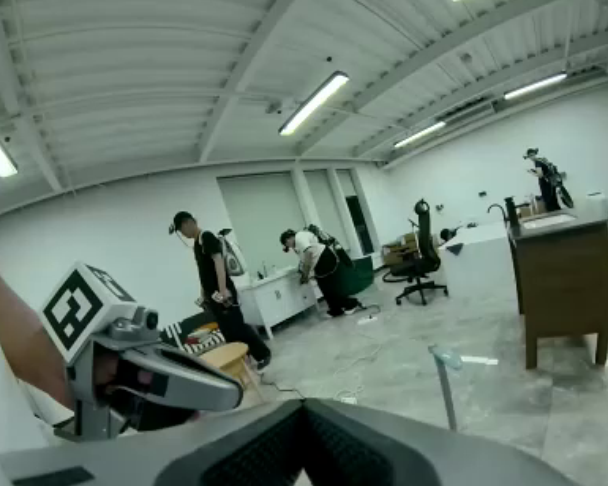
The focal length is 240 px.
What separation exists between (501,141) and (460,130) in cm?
95.2

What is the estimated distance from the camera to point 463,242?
2238 millimetres

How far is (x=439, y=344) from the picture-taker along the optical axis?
1.54 m

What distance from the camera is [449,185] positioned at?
523.7cm

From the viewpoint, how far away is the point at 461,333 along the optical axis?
5.113ft

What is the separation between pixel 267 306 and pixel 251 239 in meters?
1.24

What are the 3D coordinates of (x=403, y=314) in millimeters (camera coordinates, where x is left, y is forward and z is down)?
(-1080, 2360, 755)

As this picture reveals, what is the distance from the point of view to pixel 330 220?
4.91 meters

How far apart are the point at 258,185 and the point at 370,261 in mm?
2460

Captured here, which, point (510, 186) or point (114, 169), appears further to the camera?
point (510, 186)

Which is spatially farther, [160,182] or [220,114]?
[160,182]

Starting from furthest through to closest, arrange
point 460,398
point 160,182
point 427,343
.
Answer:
point 160,182
point 427,343
point 460,398

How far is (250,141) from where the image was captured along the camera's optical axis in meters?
3.75

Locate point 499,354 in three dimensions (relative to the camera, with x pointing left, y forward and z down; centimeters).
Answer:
(-124.8, 113.3, 65.7)

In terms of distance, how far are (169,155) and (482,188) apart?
615.0cm

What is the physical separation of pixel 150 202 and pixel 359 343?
3.21 meters

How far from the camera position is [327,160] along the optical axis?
16.734ft

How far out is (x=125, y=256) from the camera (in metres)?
2.66

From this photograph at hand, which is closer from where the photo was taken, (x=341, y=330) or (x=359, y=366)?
(x=359, y=366)

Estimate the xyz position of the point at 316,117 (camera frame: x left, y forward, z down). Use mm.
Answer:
(-200, 3746, -2060)

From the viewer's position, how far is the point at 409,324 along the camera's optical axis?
2.08m

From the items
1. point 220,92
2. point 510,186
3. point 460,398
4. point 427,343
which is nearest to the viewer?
point 460,398

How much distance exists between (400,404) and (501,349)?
31.06 inches
